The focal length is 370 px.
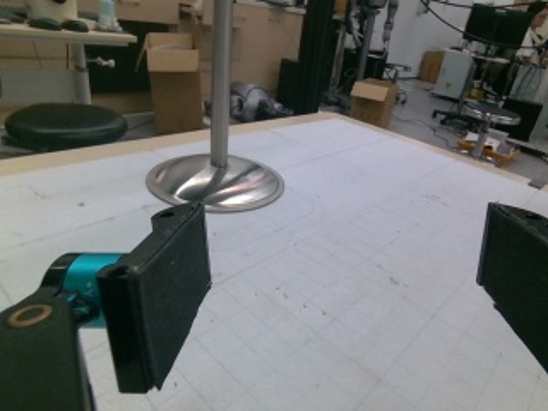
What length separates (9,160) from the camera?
0.421m

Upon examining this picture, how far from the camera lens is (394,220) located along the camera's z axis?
1.267 feet

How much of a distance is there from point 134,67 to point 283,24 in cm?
139.4

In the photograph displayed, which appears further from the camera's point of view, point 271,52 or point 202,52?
point 271,52

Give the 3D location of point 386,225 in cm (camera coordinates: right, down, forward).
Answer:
(11.6, 2.0, 37.4)

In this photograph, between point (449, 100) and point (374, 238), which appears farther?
point (449, 100)

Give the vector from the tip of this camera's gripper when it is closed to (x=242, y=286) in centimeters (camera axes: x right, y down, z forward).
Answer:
(-4.3, 5.2, 16.3)

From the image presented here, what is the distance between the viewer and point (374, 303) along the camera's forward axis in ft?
0.884

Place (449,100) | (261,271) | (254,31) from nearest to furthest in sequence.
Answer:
(261,271) → (254,31) → (449,100)

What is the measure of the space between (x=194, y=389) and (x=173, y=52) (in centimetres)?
216.6

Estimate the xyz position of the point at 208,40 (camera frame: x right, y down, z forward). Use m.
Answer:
(-0.477, -1.213, 2.773)

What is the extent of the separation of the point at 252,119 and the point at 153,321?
2686 mm

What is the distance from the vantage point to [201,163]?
437 mm

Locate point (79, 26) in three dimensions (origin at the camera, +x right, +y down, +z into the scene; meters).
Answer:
(-0.726, -0.673, 1.459)

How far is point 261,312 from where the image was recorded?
253mm

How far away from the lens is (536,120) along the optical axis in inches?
115.98

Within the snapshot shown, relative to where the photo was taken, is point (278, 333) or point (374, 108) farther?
point (374, 108)

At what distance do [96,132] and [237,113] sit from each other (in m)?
1.620

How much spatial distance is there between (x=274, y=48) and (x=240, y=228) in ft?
10.758

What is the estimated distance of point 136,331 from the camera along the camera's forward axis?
0.223 ft

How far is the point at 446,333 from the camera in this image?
248 millimetres

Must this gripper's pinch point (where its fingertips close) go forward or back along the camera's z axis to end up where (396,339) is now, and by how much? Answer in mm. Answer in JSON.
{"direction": "forward", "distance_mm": 128}

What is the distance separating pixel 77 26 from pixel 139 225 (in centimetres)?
145.7

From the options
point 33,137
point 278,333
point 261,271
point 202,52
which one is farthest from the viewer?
point 202,52

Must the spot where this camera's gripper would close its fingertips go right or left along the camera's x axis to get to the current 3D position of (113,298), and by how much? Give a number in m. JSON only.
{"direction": "left", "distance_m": 0.048}

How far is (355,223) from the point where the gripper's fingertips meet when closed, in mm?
268

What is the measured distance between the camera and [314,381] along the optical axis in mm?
209
